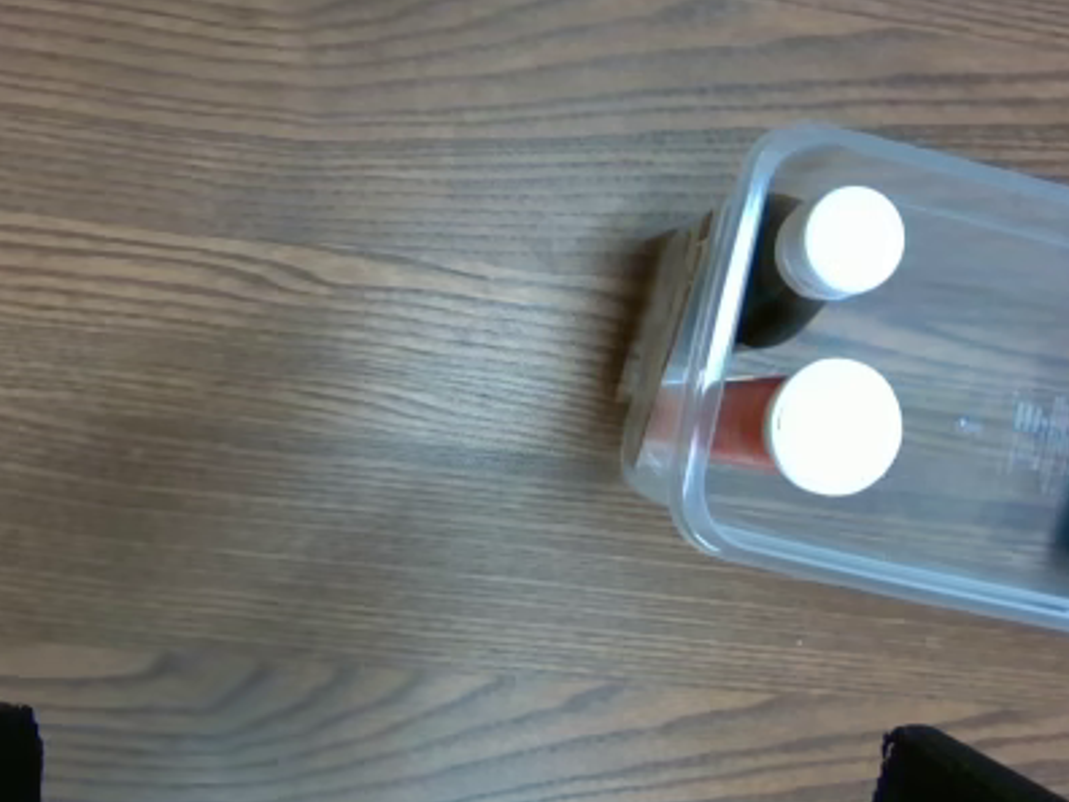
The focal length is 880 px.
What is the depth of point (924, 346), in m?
0.370
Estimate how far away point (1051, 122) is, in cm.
37.3
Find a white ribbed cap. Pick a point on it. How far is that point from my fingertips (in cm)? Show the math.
Where the fingertips would meet: pixel (446, 756), depth ≈ 9.5 cm
White ribbed cap: pixel (843, 230), depth ≈ 24.0 cm
Forward = object depth − fingertip depth = 24.0 − 9.5 = 14.5 cm
Right of the fingertips ≈ 10.7 cm
Down from the fingertips ≈ -9.3 cm
Straight-line distance = √(forward² + right² + down²) = √(14.5² + 10.7² + (-9.3)²) = 20.3 cm
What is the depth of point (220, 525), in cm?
33.8
